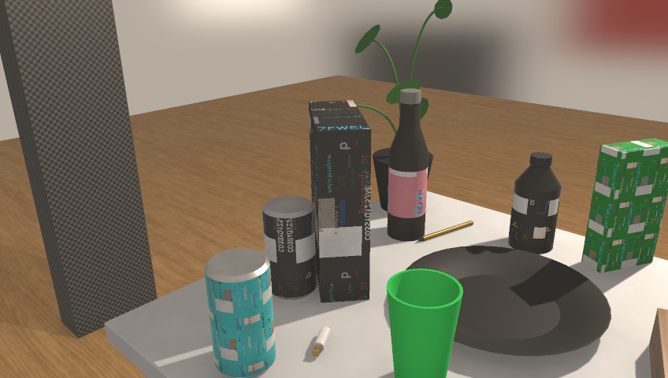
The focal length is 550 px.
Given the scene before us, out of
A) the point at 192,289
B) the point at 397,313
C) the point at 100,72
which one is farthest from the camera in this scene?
the point at 100,72

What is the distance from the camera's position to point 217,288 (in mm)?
533

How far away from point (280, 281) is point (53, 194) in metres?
1.300

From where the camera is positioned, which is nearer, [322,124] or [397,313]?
[397,313]

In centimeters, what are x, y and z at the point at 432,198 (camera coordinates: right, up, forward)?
(18.4, -1.7, 102.6)

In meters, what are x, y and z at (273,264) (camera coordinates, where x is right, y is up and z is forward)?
(-0.076, -0.095, 0.695)

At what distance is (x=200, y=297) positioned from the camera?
720 mm

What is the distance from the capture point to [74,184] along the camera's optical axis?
1.754m

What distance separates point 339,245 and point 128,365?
1.369m

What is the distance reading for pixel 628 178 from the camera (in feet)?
2.348

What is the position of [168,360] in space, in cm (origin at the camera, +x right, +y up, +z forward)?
(-18.1, -18.7, 60.2)

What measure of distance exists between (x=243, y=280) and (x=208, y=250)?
6.658 feet

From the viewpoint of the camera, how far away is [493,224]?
91.6 cm

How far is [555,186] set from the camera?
0.785 m

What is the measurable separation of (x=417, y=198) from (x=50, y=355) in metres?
1.539

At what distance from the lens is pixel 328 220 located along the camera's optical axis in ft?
2.169

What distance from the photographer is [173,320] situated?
0.672m

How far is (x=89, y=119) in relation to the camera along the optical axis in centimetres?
173.9

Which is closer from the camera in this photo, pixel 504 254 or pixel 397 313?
pixel 397 313

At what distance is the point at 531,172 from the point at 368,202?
0.925 feet

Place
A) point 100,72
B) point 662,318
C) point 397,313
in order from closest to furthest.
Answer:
point 397,313
point 662,318
point 100,72

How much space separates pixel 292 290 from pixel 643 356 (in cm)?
40.6
